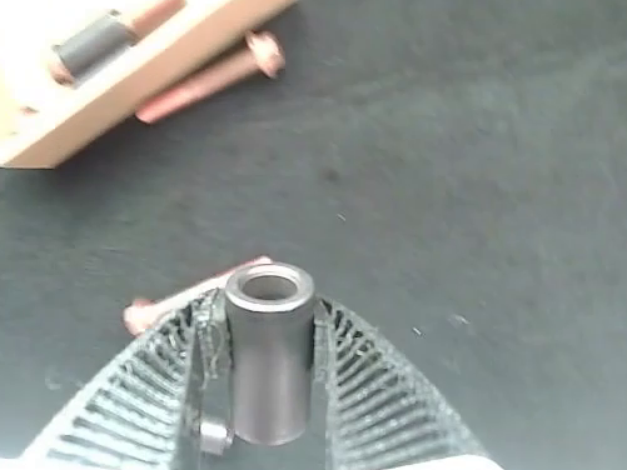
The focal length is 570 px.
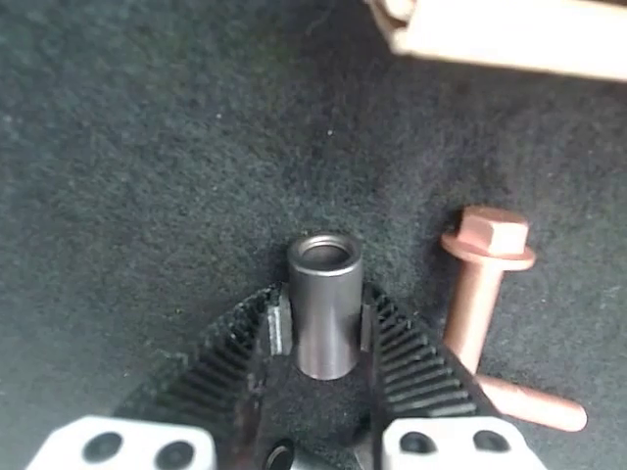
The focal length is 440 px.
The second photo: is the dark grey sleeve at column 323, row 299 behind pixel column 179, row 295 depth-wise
no
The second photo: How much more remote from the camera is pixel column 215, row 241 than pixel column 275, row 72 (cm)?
Something like 2.1 centimetres.
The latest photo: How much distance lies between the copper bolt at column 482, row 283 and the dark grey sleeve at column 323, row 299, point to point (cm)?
Looks like 3.9 centimetres.
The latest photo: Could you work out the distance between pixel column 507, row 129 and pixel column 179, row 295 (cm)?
Approximately 9.6 centimetres.
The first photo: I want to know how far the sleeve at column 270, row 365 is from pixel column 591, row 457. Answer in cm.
Straight line: 19.3 centimetres.
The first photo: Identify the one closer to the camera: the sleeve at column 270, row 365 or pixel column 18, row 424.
Closer: the sleeve at column 270, row 365
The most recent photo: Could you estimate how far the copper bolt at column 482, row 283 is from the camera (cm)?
It's roughly 10.8 centimetres from the lens.
